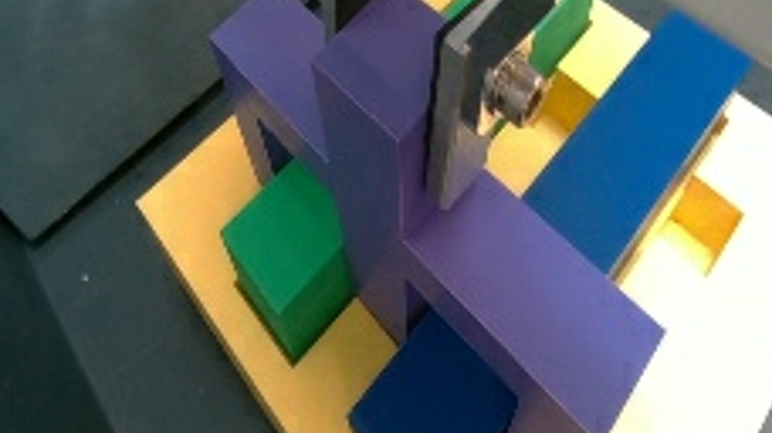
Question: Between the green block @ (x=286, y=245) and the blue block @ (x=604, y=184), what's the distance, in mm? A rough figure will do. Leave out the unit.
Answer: 119

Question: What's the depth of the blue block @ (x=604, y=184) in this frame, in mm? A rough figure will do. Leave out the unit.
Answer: 197

